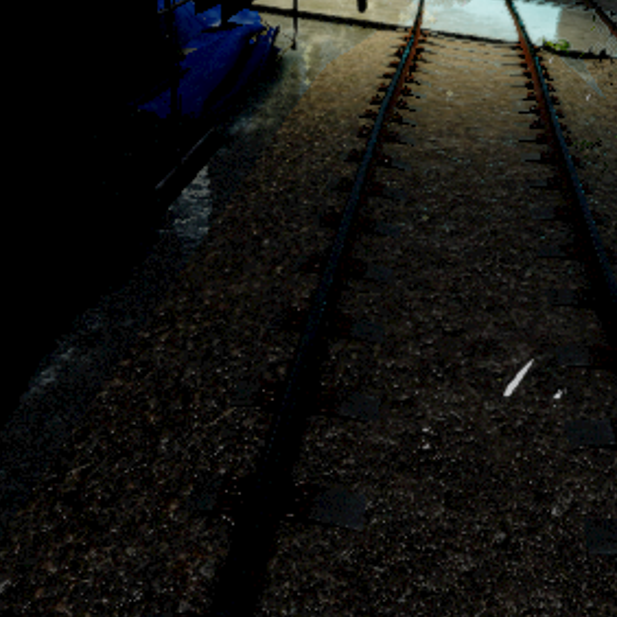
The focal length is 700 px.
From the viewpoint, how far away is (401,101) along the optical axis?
8.79 m

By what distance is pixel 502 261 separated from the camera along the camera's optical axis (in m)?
5.63

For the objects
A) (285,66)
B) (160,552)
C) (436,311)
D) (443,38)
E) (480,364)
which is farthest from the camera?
(443,38)

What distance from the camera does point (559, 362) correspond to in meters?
4.50

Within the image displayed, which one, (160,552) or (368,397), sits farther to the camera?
(368,397)

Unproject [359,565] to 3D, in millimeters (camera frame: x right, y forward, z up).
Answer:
(250, 3231, -1168)

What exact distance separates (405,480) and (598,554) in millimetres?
1028

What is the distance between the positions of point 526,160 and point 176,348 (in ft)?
15.5

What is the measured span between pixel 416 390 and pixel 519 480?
873 millimetres

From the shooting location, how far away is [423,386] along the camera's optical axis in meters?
4.29

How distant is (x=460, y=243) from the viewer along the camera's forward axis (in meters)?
5.85

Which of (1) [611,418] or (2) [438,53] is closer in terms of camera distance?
(1) [611,418]

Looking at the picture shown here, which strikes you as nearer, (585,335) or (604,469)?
(604,469)

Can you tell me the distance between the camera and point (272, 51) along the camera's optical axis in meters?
10.9

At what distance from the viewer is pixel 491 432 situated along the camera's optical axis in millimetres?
3953

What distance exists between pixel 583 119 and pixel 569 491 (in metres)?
7.00

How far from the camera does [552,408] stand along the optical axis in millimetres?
4120

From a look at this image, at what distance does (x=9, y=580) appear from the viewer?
131 inches

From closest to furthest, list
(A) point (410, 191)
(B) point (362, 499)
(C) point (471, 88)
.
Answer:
(B) point (362, 499), (A) point (410, 191), (C) point (471, 88)

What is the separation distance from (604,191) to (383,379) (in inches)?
160

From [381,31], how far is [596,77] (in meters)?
4.11

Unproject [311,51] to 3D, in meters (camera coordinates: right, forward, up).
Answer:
(0.10, 11.48, 4.19)

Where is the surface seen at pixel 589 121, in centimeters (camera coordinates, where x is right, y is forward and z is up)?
(387, 906, 259)
